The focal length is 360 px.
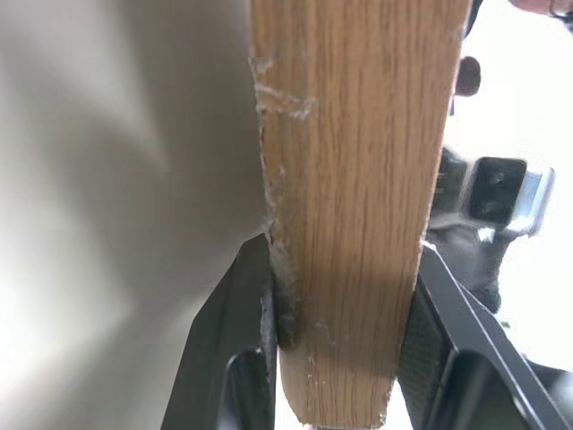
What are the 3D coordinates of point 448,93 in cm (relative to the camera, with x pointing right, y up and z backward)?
(2.4, 1.8, -5.2)

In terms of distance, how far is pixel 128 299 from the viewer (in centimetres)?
8.4

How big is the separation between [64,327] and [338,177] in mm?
65

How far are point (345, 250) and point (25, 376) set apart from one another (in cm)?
6.7

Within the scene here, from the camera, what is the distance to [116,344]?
3.24 inches

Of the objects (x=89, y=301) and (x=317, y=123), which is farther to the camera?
(x=89, y=301)

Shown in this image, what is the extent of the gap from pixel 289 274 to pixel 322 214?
0.014 meters

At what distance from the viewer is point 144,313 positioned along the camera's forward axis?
87mm

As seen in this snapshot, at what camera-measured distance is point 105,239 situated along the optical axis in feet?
0.261

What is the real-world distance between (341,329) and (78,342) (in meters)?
0.057

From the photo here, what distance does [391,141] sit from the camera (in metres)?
0.054

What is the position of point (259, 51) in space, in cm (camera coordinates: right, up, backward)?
(-0.4, 2.5, -5.3)

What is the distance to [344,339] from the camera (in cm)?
7.0

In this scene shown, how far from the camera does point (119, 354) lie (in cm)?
8.3

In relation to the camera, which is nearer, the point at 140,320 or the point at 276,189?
the point at 276,189

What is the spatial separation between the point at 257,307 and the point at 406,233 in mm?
29

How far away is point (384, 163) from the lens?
0.055 meters

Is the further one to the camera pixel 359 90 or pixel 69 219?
pixel 69 219

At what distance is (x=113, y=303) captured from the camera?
0.267 feet

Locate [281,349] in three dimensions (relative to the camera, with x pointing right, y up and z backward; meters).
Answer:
(-0.001, -0.029, -0.078)

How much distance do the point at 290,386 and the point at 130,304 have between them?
0.141ft
